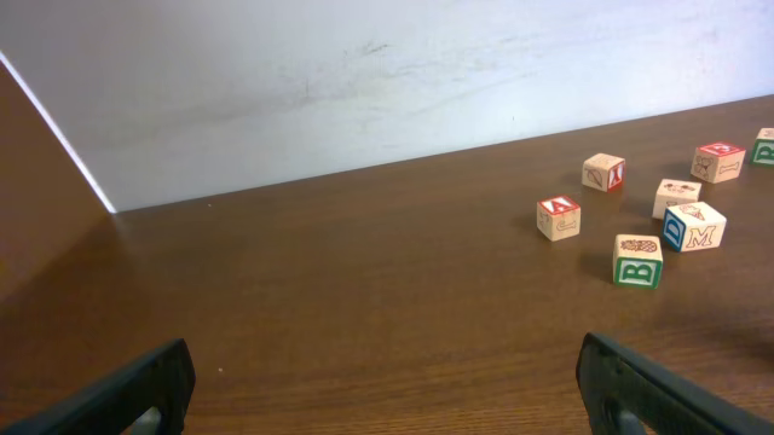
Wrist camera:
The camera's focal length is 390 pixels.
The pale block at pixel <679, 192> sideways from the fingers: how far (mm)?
269 to the right
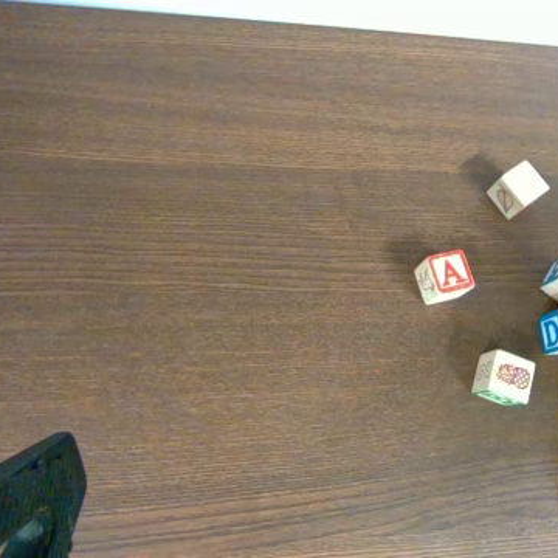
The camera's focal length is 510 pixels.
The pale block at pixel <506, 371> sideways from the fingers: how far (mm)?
122 to the right
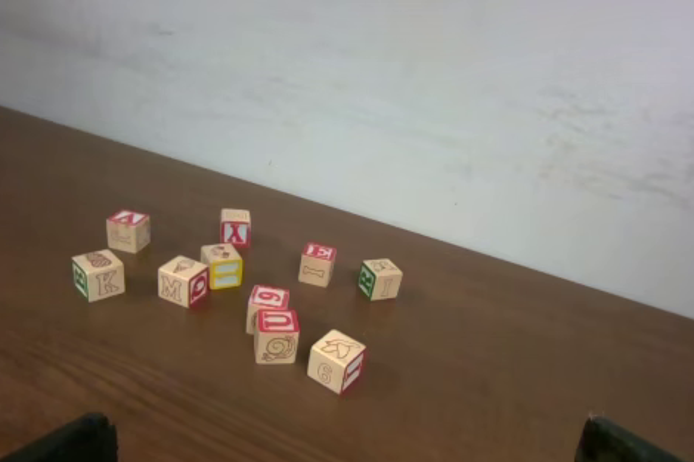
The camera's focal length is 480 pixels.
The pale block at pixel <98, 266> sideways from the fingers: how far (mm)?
203 to the left
